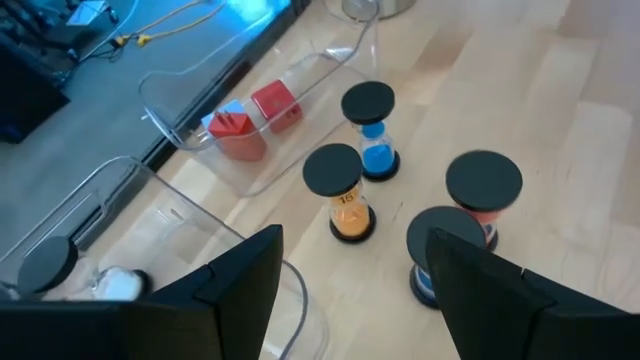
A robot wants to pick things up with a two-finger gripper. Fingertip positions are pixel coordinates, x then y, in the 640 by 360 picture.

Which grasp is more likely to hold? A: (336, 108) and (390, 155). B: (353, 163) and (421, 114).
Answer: A

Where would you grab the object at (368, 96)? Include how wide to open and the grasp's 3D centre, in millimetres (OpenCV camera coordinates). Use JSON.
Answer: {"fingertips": [[336, 130], [408, 116]], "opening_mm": 68, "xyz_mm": [45, -56, 303]}

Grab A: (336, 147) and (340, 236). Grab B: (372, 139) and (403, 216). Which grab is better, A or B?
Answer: A

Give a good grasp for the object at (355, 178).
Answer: [[301, 202], [377, 173]]

